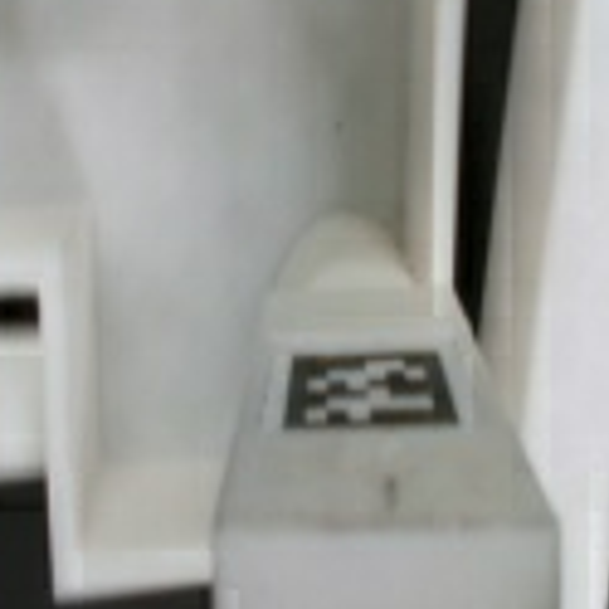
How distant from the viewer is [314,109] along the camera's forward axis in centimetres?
16.0

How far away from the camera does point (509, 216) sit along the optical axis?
146 millimetres

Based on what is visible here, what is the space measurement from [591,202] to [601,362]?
18 millimetres

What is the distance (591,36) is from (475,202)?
37mm

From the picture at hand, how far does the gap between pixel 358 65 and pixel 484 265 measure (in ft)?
0.12

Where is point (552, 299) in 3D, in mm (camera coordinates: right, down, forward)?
(45, -1, 139)

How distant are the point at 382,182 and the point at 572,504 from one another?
0.05 metres

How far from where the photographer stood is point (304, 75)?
0.521 feet

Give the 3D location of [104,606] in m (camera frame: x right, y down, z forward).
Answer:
(-0.044, 0.037, 0.170)

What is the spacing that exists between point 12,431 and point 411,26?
0.10m

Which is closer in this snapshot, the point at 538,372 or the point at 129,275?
the point at 538,372

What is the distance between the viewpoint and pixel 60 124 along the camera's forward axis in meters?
0.16

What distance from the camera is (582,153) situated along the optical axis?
136 mm

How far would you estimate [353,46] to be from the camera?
0.16m

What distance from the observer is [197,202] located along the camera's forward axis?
0.16 meters

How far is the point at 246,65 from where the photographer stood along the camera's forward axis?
0.518 ft

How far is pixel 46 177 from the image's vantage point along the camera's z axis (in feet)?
0.52

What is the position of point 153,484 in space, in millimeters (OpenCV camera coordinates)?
(-32, 22, 166)

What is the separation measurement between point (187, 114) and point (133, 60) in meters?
0.01
